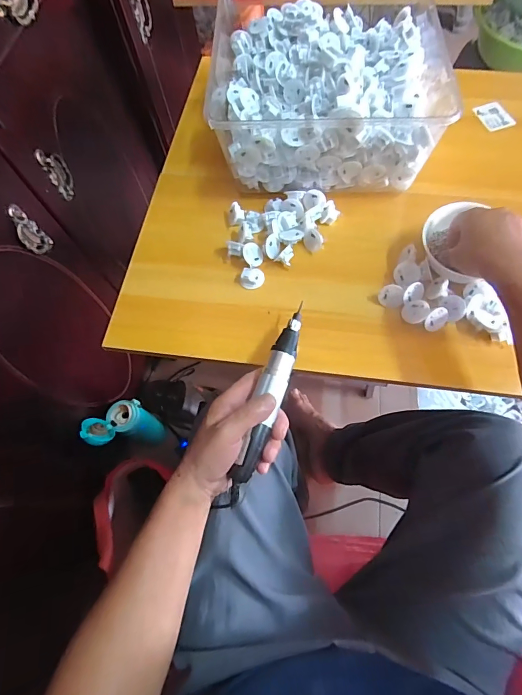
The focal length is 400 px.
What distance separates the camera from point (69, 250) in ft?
2.12

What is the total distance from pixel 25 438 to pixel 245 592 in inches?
15.38

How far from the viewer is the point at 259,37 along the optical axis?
0.56 metres

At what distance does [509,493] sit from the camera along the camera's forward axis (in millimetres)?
422

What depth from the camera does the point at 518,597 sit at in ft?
1.35

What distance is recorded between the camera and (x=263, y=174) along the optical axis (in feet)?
1.76

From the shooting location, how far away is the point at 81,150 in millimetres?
641

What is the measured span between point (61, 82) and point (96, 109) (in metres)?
0.09

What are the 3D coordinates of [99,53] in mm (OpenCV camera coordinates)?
(-264, -486, 638)

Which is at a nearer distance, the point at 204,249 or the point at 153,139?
the point at 204,249

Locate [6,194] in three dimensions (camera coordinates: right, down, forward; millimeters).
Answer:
(-324, -197, 509)

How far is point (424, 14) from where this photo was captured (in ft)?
1.76

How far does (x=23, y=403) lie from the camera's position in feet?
1.96

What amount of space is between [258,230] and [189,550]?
0.40m

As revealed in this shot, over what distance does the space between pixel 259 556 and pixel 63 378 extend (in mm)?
443

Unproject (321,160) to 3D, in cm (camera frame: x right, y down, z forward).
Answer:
(8.1, -24.8, 50.8)

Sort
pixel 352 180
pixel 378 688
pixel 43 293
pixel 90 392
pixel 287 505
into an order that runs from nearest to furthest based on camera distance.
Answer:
pixel 378 688
pixel 287 505
pixel 352 180
pixel 43 293
pixel 90 392

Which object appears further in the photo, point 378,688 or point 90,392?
point 90,392

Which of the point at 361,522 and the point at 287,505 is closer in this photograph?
the point at 287,505

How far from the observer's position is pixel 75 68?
0.60 m

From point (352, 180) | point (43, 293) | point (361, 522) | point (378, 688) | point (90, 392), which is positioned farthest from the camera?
point (361, 522)

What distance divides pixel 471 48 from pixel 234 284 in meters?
0.98

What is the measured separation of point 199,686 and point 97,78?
84.3cm
